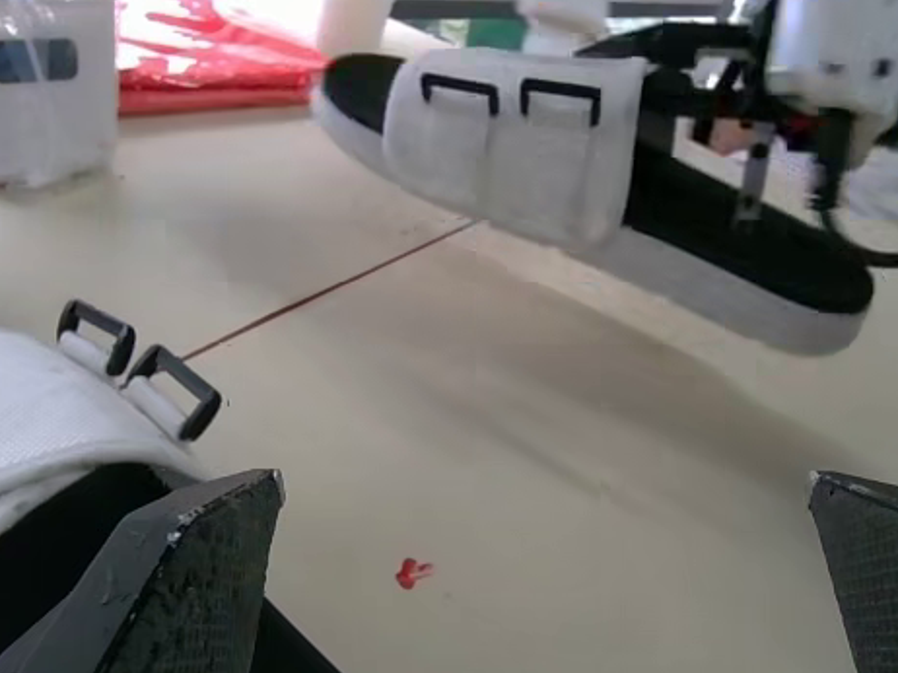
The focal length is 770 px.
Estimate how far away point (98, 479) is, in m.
0.175
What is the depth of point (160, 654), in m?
0.065
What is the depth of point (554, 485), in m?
0.300
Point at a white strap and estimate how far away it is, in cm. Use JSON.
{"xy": [512, 141], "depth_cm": 29.5}
